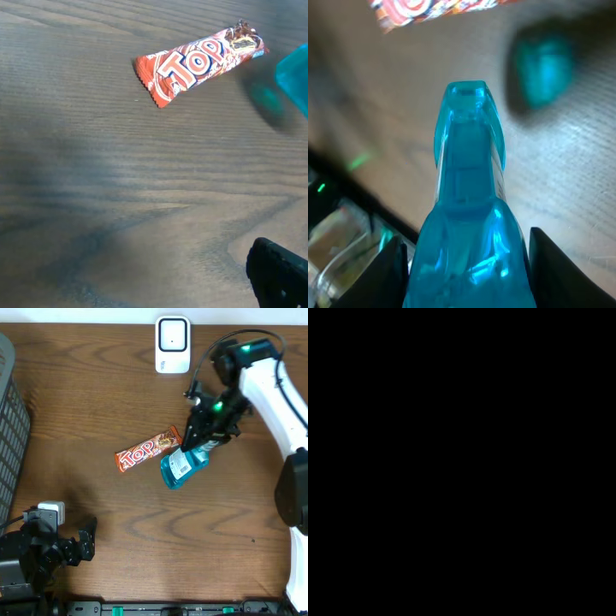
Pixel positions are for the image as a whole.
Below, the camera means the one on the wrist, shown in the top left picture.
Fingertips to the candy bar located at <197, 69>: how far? 21.6 centimeters
